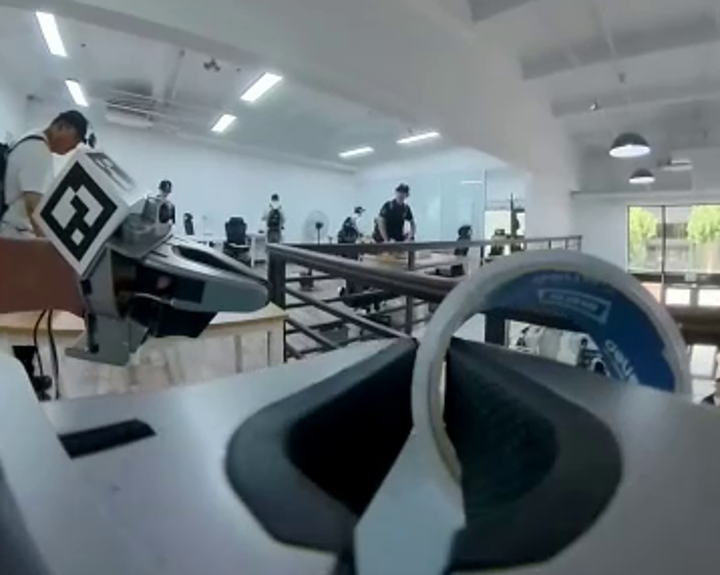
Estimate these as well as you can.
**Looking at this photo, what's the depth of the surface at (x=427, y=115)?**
It's about 2.45 m away.

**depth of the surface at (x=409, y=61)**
Estimated at 2.20 m.

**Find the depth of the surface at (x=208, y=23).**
Looks like 1.29 m.

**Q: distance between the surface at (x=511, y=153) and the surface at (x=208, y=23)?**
Straight line: 3.75 m.

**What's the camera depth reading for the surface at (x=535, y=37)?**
2.56 m, roughly.

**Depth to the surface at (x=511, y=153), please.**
Somewhere near 3.47 m.

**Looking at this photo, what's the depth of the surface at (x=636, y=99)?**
The surface at (x=636, y=99) sits about 2.86 m away.

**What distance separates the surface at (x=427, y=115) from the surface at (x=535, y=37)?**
Straight line: 2.26 m.

